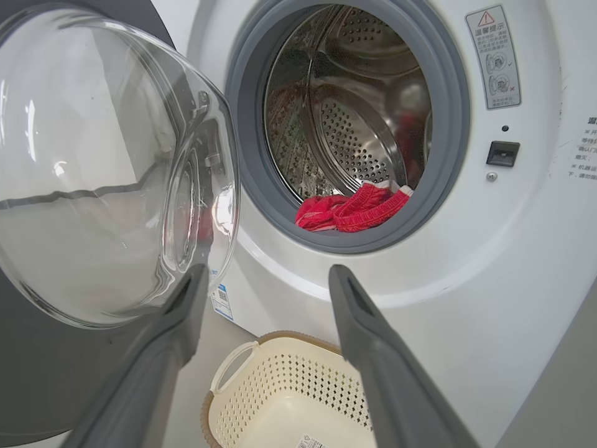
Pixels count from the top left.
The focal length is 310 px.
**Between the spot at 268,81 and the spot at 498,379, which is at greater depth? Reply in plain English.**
Between the spot at 268,81 and the spot at 498,379, the object deeper in the scene is the spot at 268,81.

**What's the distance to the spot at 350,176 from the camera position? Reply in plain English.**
Along the camera's viewing axis, the spot at 350,176 is 753 mm out.

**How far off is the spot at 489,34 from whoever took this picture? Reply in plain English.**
The spot at 489,34 is at a depth of 265 mm.

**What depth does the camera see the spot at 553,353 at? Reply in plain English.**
The depth of the spot at 553,353 is 326 mm.

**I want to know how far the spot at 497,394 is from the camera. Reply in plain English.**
From where the picture was taken, the spot at 497,394 is about 380 mm away.

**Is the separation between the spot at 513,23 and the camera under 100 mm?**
no

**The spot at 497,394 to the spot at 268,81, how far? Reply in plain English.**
distance from the spot at 497,394 to the spot at 268,81 is roughly 515 mm

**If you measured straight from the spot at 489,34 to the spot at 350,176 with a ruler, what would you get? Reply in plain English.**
From the spot at 489,34 to the spot at 350,176 it is 491 mm.

